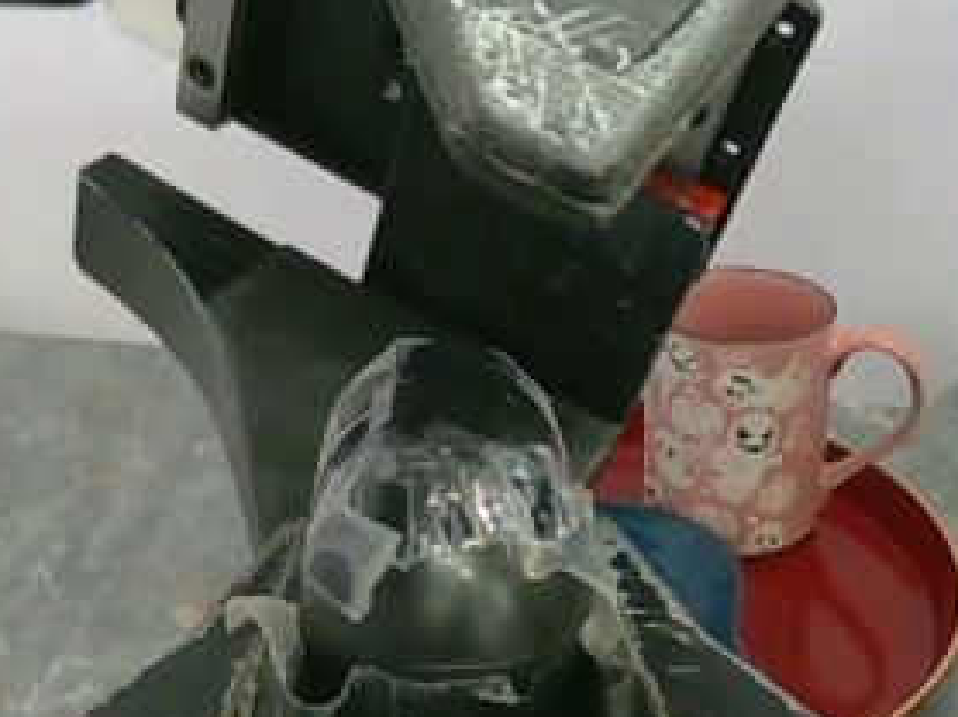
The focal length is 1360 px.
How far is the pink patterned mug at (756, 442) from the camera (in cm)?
62.4
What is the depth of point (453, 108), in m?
0.105
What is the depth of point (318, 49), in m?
0.225
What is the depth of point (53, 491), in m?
0.744
